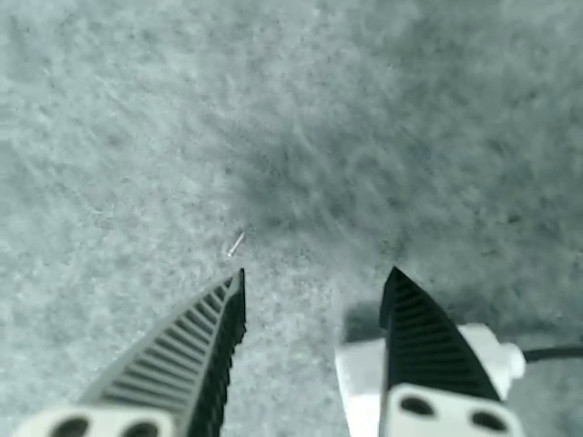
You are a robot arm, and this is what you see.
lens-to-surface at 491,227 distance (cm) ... 12.2
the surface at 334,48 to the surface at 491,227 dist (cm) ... 6.8
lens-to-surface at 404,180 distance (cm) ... 11.9
